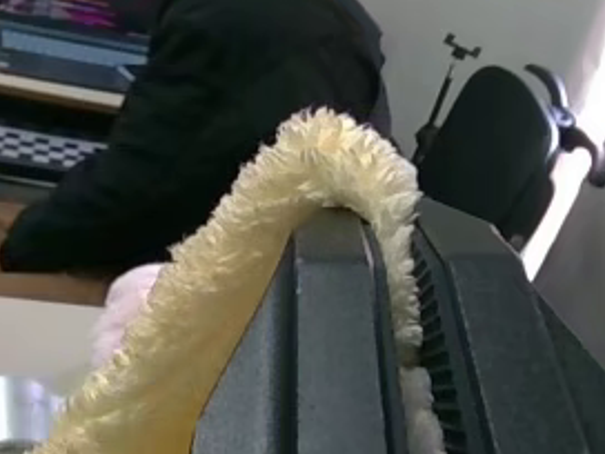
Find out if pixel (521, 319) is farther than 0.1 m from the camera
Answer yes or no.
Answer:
no
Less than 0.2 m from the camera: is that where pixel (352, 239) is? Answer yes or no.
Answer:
yes
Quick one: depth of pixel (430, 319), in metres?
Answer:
0.075 m
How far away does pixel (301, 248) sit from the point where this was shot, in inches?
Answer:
3.1 in
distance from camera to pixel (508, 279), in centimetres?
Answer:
7.6 cm
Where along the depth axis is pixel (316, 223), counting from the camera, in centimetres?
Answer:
8.5 cm
